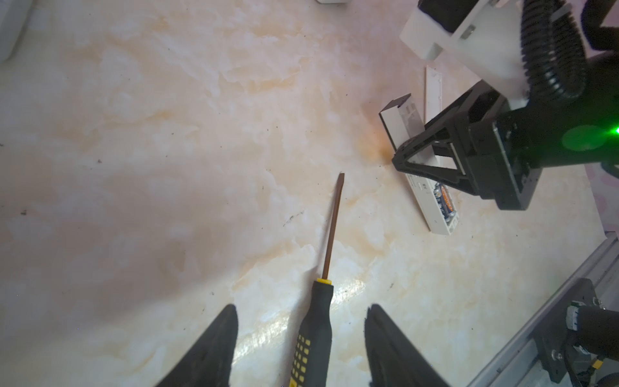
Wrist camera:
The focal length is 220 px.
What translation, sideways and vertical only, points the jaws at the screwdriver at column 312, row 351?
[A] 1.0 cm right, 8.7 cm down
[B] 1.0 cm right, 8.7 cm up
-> [A]
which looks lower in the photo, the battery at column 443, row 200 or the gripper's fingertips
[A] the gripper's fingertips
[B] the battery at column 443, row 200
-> [A]
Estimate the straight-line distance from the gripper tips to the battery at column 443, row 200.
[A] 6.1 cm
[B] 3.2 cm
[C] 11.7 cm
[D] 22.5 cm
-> [D]
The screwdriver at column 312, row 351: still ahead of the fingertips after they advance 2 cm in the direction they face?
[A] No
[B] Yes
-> [B]
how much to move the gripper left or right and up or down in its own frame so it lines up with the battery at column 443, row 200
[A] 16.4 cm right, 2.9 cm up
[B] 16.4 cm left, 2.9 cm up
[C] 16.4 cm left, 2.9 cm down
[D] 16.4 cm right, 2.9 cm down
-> [D]
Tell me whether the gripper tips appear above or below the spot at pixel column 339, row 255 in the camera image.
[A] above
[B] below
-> [B]
